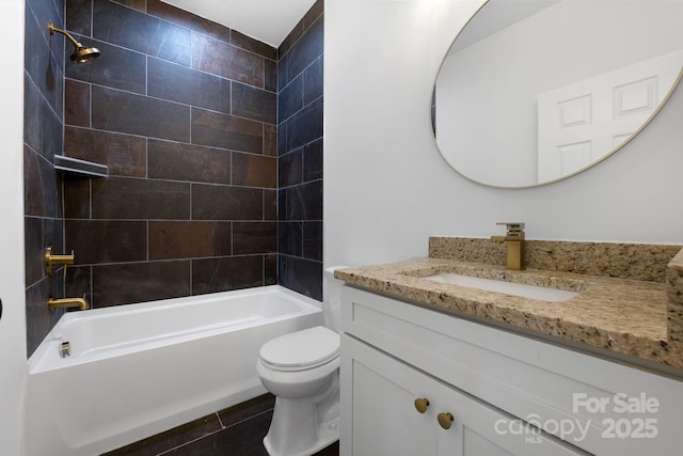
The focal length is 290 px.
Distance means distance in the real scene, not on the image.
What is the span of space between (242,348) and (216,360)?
0.16 m

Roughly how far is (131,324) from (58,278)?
1.69 ft

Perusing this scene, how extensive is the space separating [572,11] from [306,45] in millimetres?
1854

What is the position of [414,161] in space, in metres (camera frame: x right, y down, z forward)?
(0.37, -0.34, 1.49)

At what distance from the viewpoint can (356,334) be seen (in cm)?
94

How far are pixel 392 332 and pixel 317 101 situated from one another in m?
1.90

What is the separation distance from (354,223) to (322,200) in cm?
40

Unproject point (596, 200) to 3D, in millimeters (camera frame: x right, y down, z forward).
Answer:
(820, -89, 937)

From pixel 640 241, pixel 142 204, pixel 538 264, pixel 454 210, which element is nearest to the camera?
pixel 640 241

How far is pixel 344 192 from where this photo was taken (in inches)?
77.0

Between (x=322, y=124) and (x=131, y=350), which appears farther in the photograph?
(x=322, y=124)

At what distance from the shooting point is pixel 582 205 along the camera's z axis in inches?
38.0

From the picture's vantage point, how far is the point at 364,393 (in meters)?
0.92

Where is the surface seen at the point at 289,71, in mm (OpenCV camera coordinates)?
(-453, -1372, 2541)

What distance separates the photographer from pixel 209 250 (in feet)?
7.73

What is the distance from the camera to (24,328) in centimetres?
122

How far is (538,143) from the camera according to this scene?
107 cm

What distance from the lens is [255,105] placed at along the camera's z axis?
8.45 feet

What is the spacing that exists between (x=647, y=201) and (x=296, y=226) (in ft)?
6.71

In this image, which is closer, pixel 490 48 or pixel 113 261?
pixel 490 48

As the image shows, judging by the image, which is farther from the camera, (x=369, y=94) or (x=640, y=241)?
(x=369, y=94)

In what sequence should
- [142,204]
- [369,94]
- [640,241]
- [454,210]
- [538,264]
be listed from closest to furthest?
[640,241]
[538,264]
[454,210]
[369,94]
[142,204]

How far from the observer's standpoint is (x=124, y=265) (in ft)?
6.72
